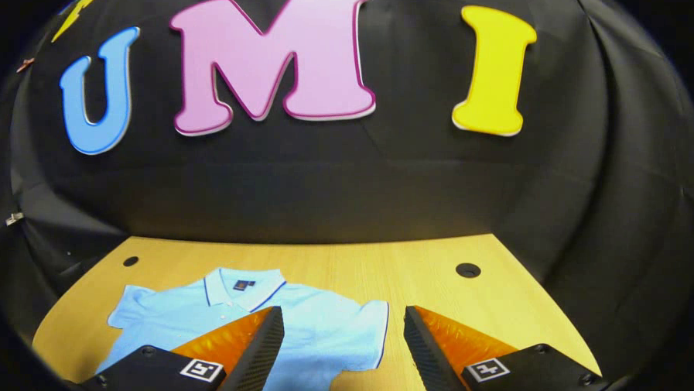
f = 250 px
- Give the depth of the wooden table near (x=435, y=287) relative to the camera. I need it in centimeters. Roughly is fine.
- 41 cm
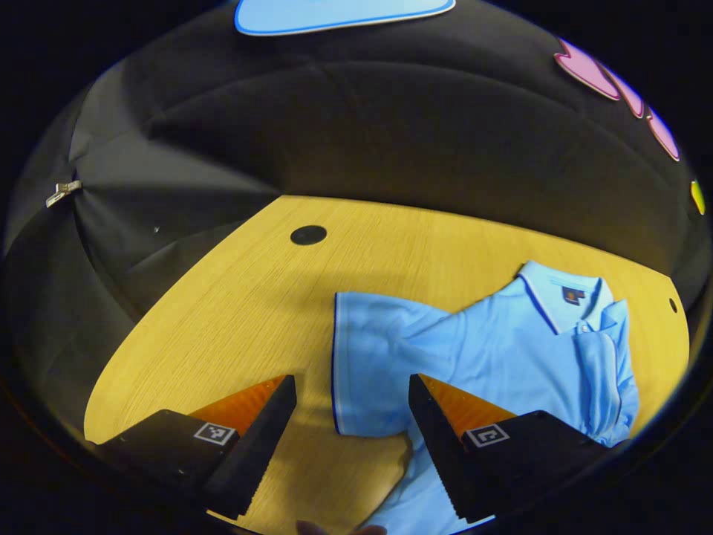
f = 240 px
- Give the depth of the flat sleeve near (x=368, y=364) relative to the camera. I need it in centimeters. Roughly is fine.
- 18 cm
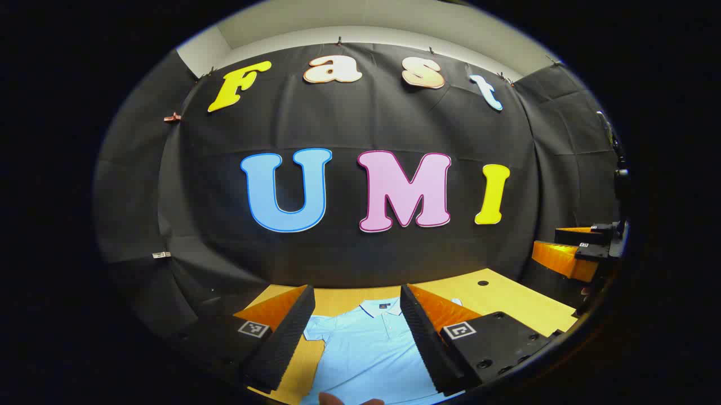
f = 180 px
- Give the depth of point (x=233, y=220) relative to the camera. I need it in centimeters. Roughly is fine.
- 57 cm
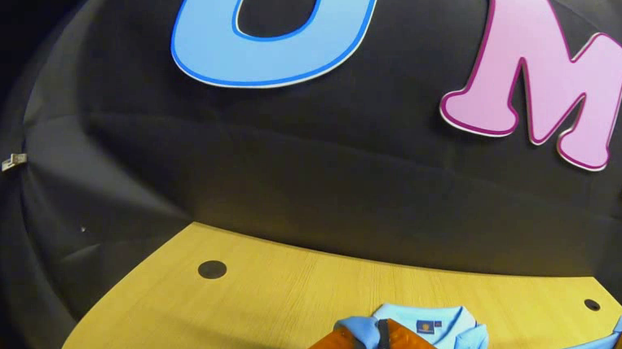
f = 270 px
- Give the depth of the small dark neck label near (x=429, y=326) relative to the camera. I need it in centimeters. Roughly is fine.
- 30 cm
